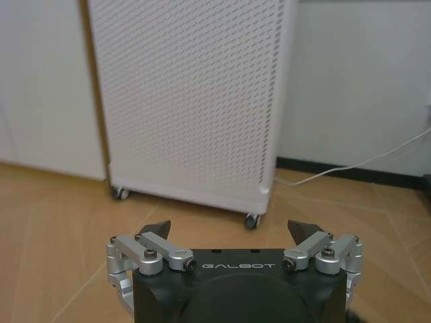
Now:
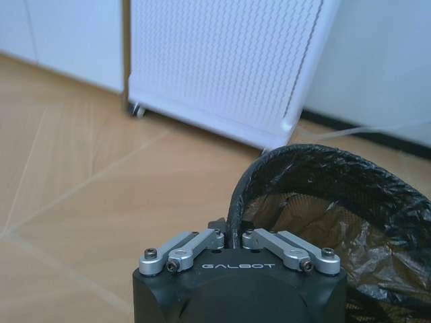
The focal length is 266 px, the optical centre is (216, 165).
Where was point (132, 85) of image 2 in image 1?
[113, 172]
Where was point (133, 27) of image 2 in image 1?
[107, 122]
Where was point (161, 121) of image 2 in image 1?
[146, 199]
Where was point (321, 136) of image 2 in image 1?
[299, 182]
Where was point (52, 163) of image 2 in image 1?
[42, 271]
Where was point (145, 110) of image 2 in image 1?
[129, 191]
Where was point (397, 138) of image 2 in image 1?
[369, 172]
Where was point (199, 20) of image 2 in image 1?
[165, 111]
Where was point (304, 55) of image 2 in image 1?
[263, 129]
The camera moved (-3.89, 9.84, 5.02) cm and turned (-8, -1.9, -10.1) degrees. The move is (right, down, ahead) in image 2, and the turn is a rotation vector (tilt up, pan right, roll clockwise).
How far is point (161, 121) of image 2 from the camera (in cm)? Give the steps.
Same point in image 1: (146, 199)
Lens distortion: small
Without the rotation = (146, 199) rotated by (8, 1.9, 10.1) degrees = (154, 150)
Disparity in y = 150 - 121 = 29 px
Pixels from centre = 150 - 165 = -15 px
Depth = (focal length * move down - pixels from centre * move ahead) / disparity = (266 * 9.84 - (-15) * 5.02) / 29 = (2617.44 - (-75.3)) / 29 = 2692.74 / 29 = 92.9 cm
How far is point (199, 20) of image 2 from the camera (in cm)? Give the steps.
Same point in image 1: (165, 111)
Lens distortion: small
Without the rotation = (165, 111) rotated by (8, 1.9, 10.1) degrees = (186, 64)
Disparity in y = 64 - 20 = 44 px
Pixels from centre = 64 - 165 = -101 px
Depth = (focal length * move down - pixels from centre * move ahead) / disparity = (266 * 9.84 - (-101) * 5.02) / 44 = (2617.44 - (-507.02)) / 44 = 3124.46 / 44 = 71.0 cm
